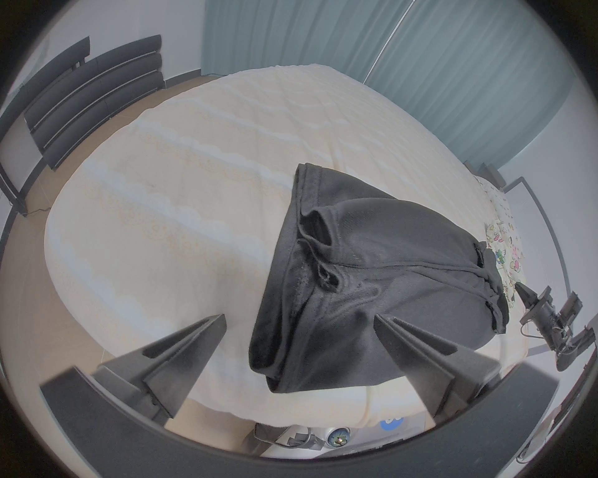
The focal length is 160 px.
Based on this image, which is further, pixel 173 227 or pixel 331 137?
pixel 331 137

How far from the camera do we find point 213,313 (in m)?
0.09

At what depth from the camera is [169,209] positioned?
10.5cm

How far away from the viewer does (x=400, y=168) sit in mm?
259

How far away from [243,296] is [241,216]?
0.199ft

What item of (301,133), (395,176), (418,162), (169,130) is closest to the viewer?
(169,130)

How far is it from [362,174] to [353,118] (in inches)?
8.51

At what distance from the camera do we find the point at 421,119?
3.286 feet

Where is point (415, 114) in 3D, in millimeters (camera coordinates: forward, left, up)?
(990, -1011, 1087)

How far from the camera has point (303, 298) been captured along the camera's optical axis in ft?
0.35

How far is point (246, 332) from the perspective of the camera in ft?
0.29

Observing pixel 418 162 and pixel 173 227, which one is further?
pixel 418 162

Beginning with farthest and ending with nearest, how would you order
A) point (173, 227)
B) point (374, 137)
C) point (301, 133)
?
point (374, 137) > point (301, 133) > point (173, 227)

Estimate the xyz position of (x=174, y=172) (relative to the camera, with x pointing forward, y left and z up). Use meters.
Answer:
(0.118, 0.112, 0.060)

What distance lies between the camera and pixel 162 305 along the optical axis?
0.07m

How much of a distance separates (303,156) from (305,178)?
0.177ft

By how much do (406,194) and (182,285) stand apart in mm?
297

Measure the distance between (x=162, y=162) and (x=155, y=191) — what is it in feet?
0.12

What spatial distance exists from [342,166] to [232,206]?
0.15m

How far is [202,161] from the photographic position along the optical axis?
0.439 feet

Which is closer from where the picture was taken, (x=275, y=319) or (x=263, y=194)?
(x=275, y=319)

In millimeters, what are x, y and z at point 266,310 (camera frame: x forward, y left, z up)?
(98, 20, -46)

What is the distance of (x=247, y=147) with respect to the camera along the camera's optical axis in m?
0.16
